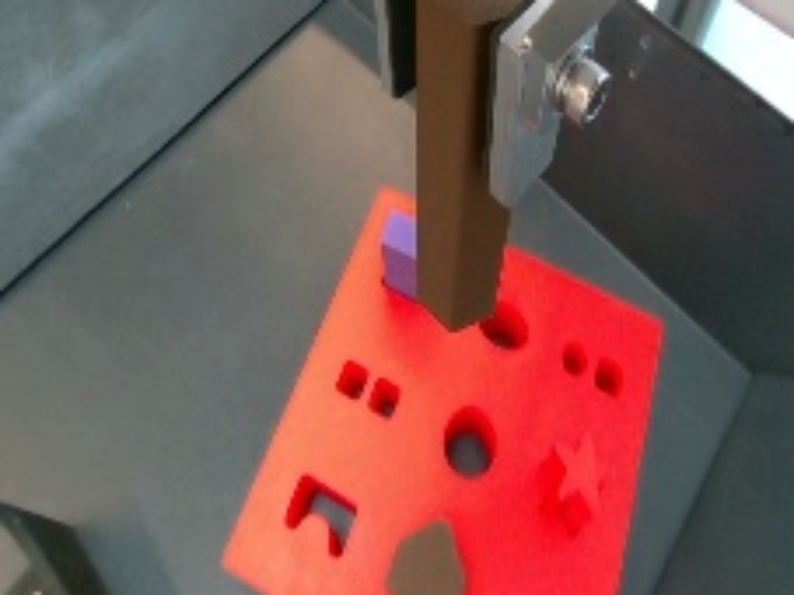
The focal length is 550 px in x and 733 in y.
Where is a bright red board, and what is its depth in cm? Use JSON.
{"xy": [529, 533], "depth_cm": 34.5}
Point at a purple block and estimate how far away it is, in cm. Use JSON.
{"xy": [400, 239], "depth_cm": 36.8}
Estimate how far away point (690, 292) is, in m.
0.449
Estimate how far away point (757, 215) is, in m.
0.387
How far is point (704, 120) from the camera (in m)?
0.387
